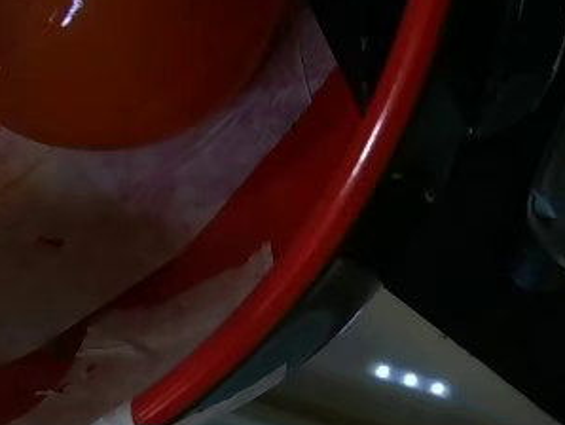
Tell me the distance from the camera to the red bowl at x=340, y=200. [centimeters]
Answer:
6.2 cm.
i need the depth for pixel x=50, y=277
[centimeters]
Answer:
14.0 cm.
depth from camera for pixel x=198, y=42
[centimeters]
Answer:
10.7 cm.
